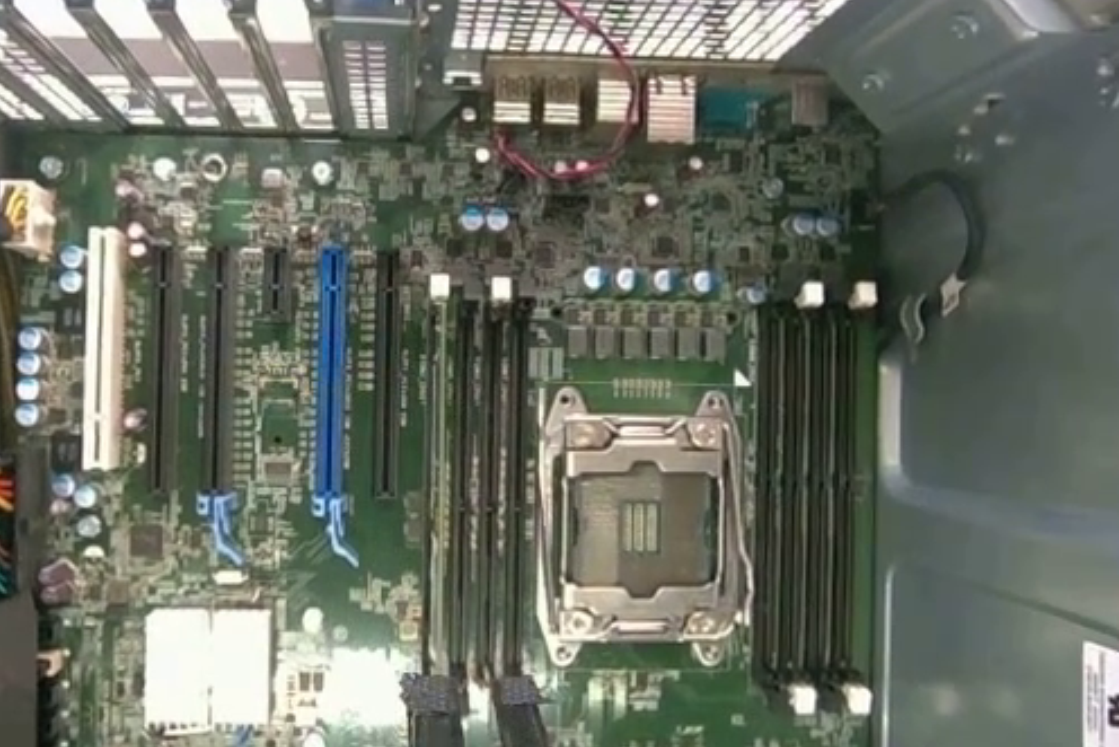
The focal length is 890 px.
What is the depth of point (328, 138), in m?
0.334
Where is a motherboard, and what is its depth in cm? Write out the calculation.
Pixel: (389, 414)
Edges: (50, 507), (870, 465)
Size in the image = √((870 − 50)² + (507 − 465)²) = 821 px
Real size ≈ 30.6 cm
Distance from the camera = focal length × real size / size in the image = 890 × 30.6 / 821 = 33.2 cm
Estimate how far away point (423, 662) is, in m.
0.329
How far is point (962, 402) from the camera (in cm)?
29.6
